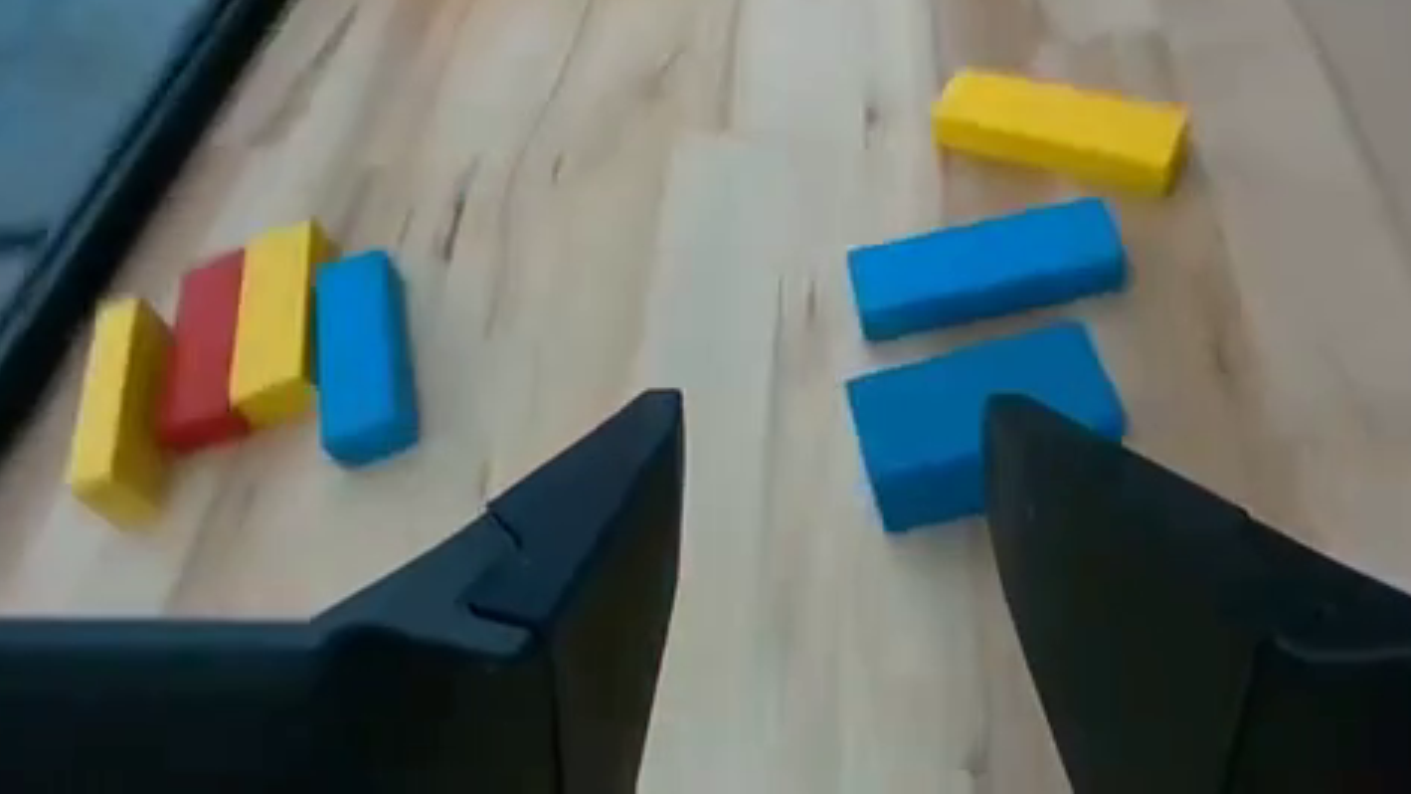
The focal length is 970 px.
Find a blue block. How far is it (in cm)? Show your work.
Pixel: (1033, 258)
Edges: (858, 298), (1120, 239)
Span in pixels = sqrt((1120 - 858)^2 + (298 - 239)^2) = 269 px
True span ≈ 7.5 cm
Distance = focal length * true span / span in pixels = 970 * 7.5 / 269 = 27.0 cm
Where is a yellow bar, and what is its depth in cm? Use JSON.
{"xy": [114, 470], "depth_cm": 28.8}
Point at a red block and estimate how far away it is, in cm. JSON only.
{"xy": [198, 422], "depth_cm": 30.7}
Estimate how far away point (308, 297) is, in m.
0.331
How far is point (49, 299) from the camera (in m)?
0.363
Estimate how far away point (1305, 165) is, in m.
0.288
